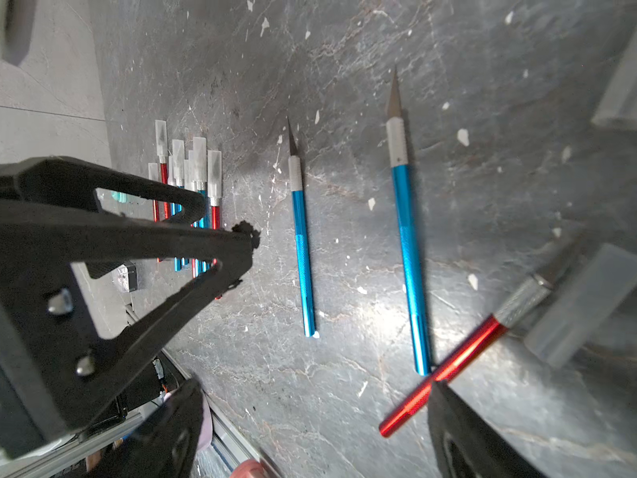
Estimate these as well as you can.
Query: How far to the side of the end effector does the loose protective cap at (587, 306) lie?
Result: Right: 9.0 centimeters
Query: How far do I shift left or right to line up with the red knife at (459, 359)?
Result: Right: 6.2 centimeters
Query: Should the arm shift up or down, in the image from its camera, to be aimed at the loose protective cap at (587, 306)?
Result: Up
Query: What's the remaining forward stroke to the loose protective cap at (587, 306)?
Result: Approx. 1.0 centimeters
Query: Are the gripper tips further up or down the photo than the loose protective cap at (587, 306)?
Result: Down
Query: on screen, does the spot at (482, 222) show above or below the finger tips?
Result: Above
